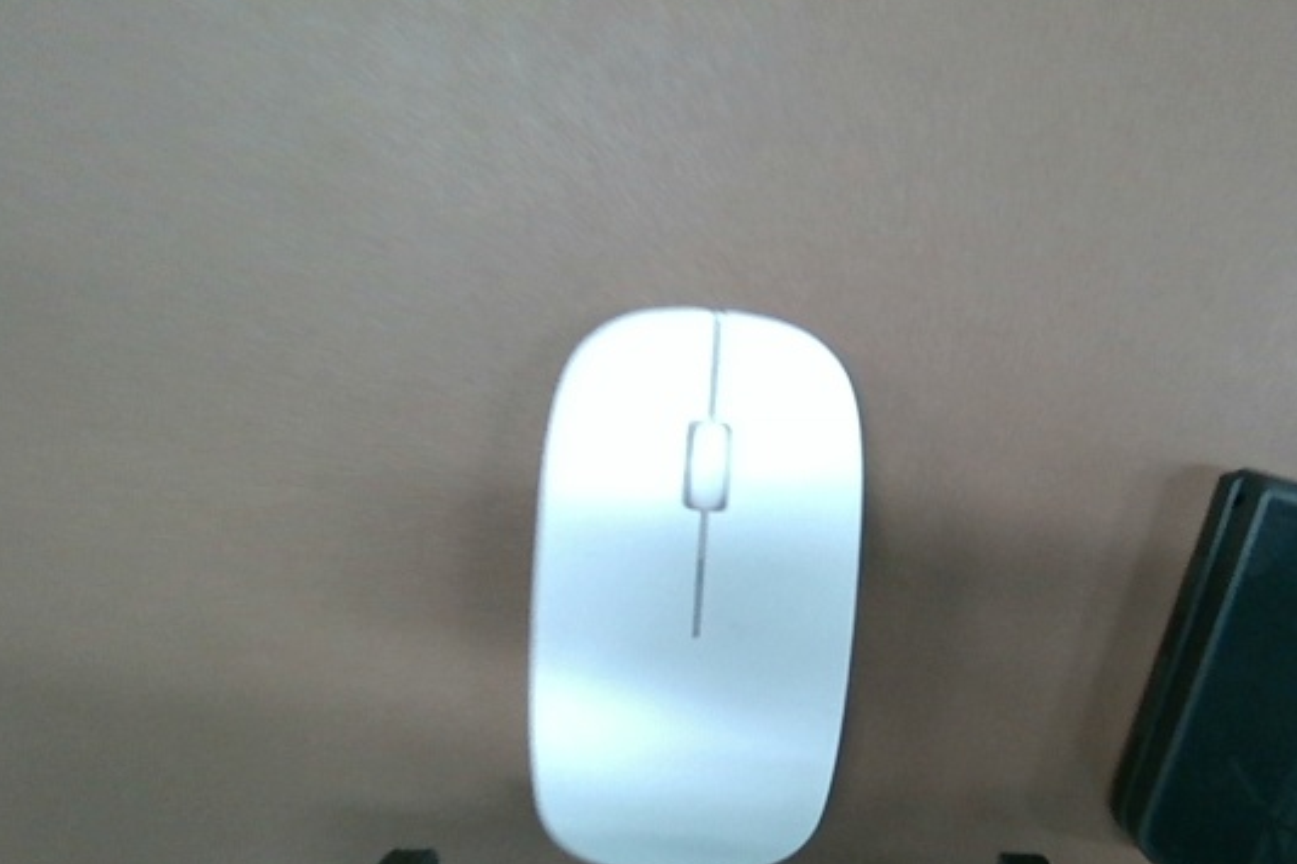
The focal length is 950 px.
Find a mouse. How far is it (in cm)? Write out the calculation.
Location: (699, 519)
Edge pixels: (534, 583), (854, 602)
Span in pixels = √((854 - 534)² + (602 - 583)²) = 321 px
Actual span ≈ 5.8 cm
Distance = focal length × actual span / span in pixels = 950 × 5.8 / 321 = 17.2 cm
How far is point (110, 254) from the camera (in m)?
0.17
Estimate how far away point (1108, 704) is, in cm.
20.5
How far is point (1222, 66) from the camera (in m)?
0.18
